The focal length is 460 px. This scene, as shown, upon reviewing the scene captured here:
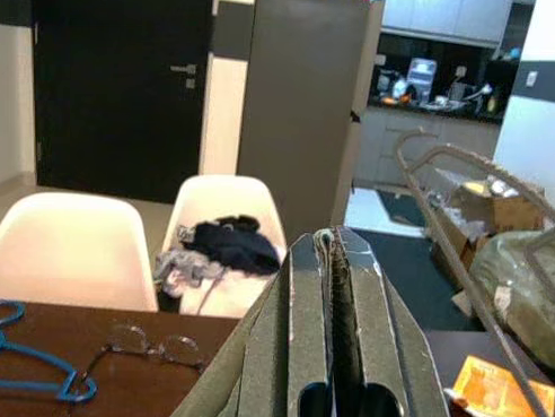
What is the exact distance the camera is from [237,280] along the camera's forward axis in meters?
1.048

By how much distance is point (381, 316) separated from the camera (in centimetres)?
7.9

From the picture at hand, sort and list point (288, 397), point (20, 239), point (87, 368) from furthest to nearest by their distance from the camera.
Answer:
point (20, 239), point (87, 368), point (288, 397)

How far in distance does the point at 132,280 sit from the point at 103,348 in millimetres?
262

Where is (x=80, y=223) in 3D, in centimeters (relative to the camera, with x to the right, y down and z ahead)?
(-36.9, 2.7, 87.2)

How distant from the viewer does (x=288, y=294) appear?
87 mm

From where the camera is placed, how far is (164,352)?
63.2 cm

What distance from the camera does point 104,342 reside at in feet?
2.073

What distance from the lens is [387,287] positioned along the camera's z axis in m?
0.085

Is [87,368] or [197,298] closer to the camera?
[87,368]

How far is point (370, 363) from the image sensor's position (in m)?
0.072

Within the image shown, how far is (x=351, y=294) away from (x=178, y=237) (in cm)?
109.1

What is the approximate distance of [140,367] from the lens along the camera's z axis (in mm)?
597

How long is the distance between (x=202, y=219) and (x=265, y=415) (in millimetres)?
1160

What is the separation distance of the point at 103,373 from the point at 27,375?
84mm

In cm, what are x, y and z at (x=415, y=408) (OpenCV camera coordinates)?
(2.0, 2.9, 6.8)

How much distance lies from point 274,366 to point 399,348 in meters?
0.020

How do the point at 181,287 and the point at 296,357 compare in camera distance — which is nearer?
the point at 296,357

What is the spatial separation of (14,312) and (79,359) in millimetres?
147

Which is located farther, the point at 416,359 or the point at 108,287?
the point at 108,287

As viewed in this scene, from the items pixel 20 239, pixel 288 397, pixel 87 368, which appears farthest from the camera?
pixel 20 239

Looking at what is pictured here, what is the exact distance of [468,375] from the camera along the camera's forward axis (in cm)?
65.3

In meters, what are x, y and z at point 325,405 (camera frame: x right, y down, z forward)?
(0.007, 0.028, 0.068)
